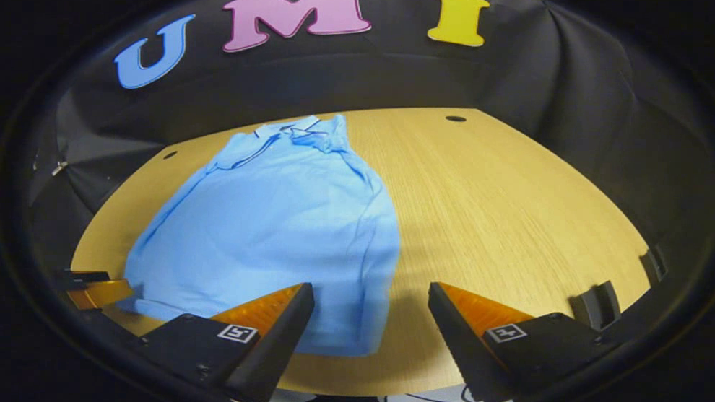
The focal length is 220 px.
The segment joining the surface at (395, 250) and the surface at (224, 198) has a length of 10.6 in.
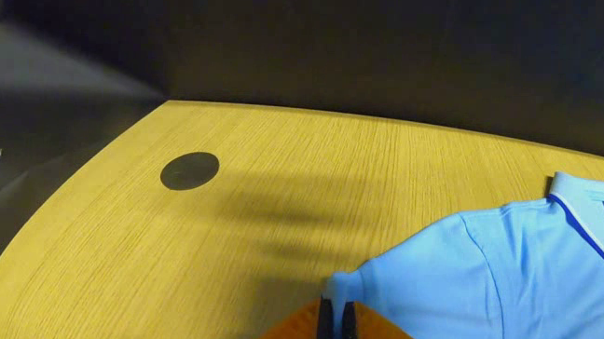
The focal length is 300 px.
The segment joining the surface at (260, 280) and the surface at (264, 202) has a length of 2.7 in.
